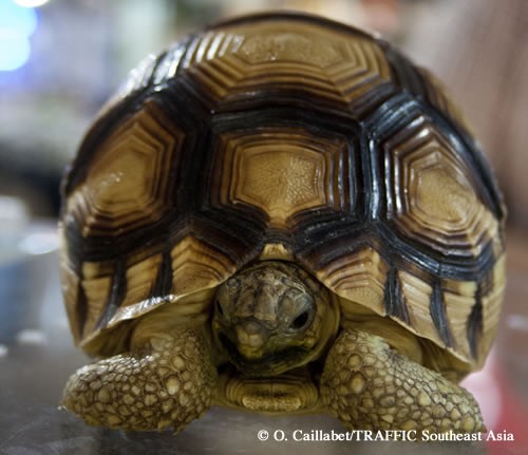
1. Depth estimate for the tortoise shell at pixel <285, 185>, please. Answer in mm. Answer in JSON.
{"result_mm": 242}
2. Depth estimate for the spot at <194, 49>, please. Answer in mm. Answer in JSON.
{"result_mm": 278}
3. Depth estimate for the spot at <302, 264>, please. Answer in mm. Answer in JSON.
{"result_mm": 234}
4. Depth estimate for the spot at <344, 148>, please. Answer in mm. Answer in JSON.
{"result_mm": 251}
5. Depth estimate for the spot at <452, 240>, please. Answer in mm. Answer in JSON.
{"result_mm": 253}
